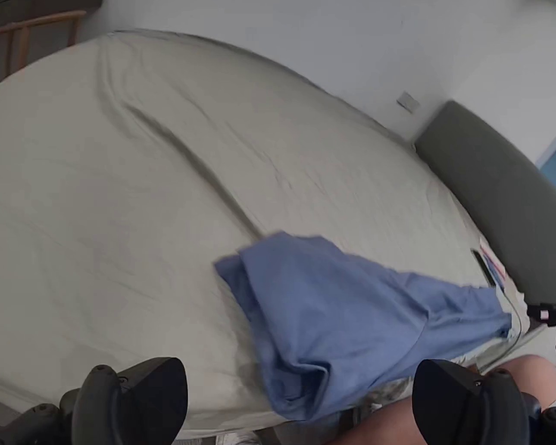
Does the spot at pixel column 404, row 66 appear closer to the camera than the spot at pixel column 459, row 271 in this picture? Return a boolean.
false
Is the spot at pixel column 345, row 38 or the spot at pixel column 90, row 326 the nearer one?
spot at pixel column 90, row 326
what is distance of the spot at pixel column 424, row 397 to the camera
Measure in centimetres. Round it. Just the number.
7
